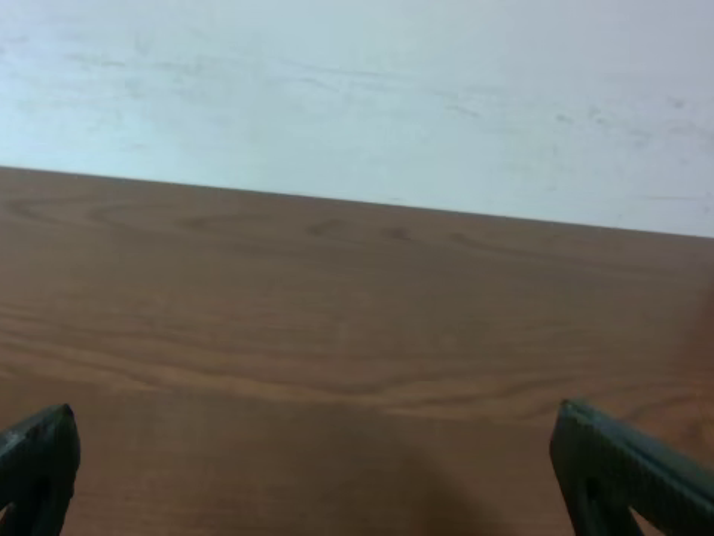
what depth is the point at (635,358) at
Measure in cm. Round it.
42 cm
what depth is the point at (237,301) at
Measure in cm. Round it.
40 cm
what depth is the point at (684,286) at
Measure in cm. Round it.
53 cm
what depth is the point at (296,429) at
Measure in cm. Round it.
30 cm
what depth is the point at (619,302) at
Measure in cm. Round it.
49 cm
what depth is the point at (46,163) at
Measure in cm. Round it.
56 cm
